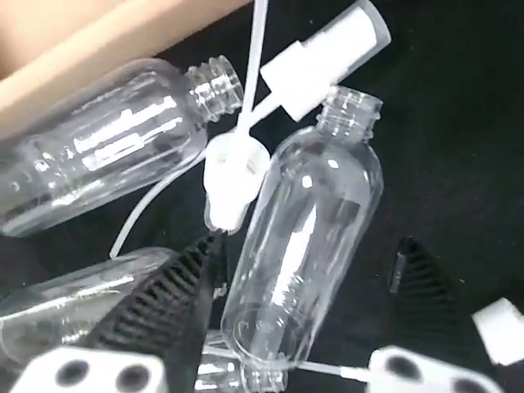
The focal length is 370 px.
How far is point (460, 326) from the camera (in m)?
0.086
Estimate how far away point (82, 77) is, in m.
0.126
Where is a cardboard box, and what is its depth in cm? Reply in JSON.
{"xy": [77, 42], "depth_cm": 10.5}
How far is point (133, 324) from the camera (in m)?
0.092
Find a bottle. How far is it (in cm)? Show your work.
Pixel: (132, 127)
Edges: (90, 86), (134, 189)
Apparent size = sqrt((134 - 90)^2 + (189 - 86)^2) = 112 px
Actual size ≈ 4.2 cm
Depth = focal length * actual size / apparent size = 370 * 4.2 / 112 = 13.9 cm
